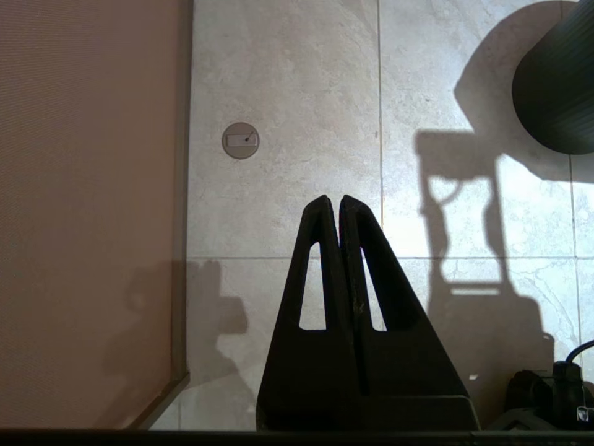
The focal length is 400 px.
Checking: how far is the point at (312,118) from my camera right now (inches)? around 25.4 inches
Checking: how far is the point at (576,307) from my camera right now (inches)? around 24.5 inches
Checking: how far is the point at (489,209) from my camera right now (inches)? around 25.1 inches
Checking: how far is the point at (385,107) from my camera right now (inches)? around 25.6 inches
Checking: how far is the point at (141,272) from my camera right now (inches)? around 18.4 inches
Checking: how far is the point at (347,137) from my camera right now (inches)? around 25.4 inches
